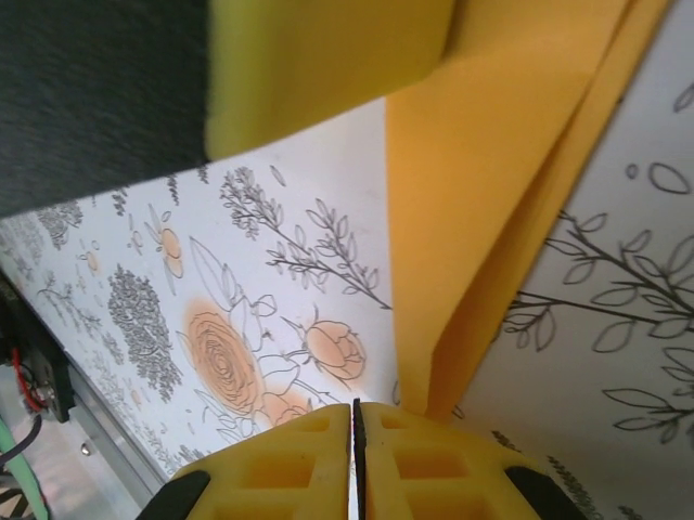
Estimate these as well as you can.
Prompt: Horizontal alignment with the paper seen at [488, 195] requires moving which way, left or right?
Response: The paper seen at [488, 195]? right.

